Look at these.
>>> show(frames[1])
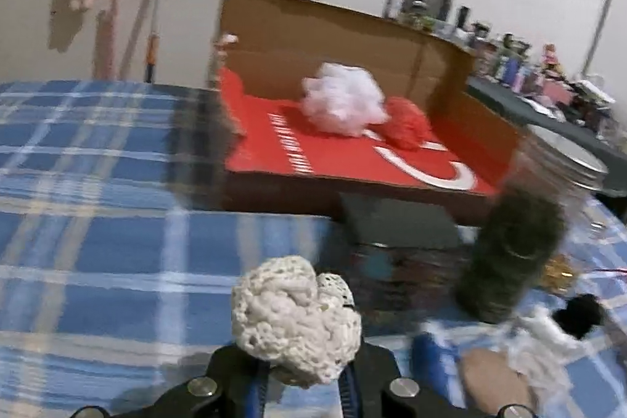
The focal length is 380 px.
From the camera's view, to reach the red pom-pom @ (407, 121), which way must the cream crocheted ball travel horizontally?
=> Right
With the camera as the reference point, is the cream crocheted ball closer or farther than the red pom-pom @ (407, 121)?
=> Closer
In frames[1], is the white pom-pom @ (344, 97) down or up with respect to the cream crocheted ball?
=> Up
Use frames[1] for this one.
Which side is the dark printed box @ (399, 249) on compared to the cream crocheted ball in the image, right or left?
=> Right
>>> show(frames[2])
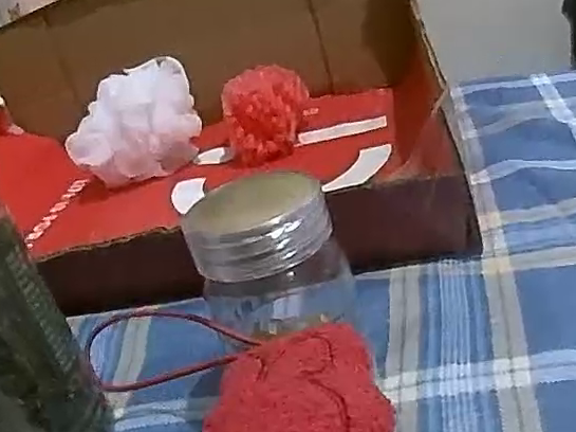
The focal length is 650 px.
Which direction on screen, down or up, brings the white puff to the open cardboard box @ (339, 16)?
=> Up
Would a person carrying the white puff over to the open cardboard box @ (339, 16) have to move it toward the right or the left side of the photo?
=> Right
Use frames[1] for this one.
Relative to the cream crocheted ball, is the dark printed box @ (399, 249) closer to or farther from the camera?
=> Farther
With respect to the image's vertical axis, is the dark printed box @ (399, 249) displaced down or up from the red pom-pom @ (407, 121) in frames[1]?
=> Down
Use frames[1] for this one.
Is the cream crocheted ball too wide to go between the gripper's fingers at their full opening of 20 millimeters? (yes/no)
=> Yes
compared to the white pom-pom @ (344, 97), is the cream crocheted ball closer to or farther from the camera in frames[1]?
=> Closer
